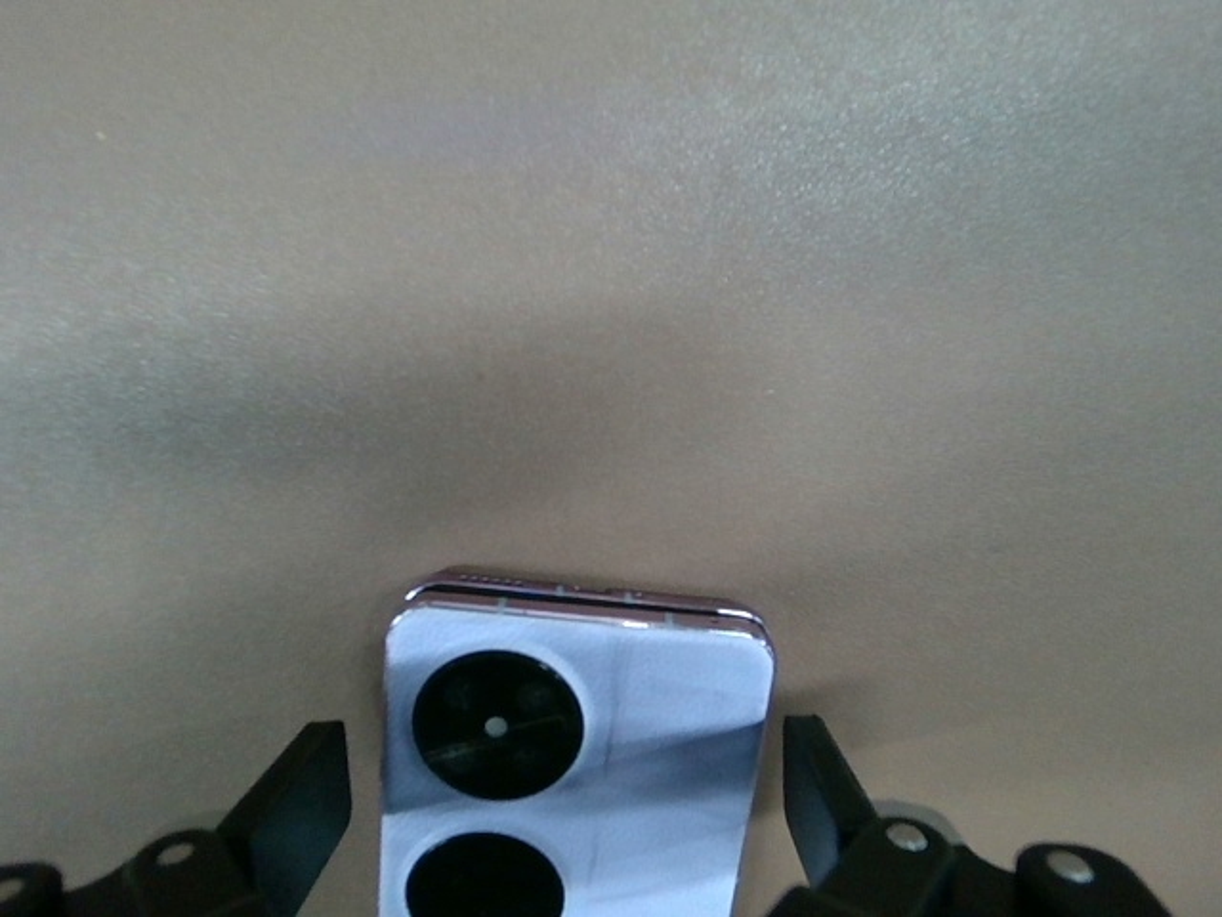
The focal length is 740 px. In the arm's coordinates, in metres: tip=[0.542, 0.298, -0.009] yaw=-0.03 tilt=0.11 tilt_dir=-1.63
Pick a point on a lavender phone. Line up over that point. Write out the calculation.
Lavender phone: at (581, 755)
Going straight down, the gripper lands at: (566, 730)
Offset right in the image: about 0.005 m
Offset up in the image: about 0.008 m (measured in the arm's xy plane; from this camera angle, the point appears below the landing spot)
Image right, in the arm's axes = (cos(yaw), sin(yaw)) = (cos(-0.03), sin(-0.03)) = (1.000, -0.030)
Image up, in the arm's axes = (-sin(yaw), cos(yaw)) = (0.030, 1.000)
Move = offset right * image right + offset up * image up = 0.005 * (1.000, -0.030) + 0.008 * (0.030, 1.000) = (0.005, 0.008) m
New position = tip + move = (0.542, 0.298) + (0.005, 0.008) = (0.547, 0.306) m
Length of the move = sqrt(0.005^2 + 0.008^2) = 0.009 m
Lined up before the move (within 0.02 m)? 0.009 < 0.02, so yes
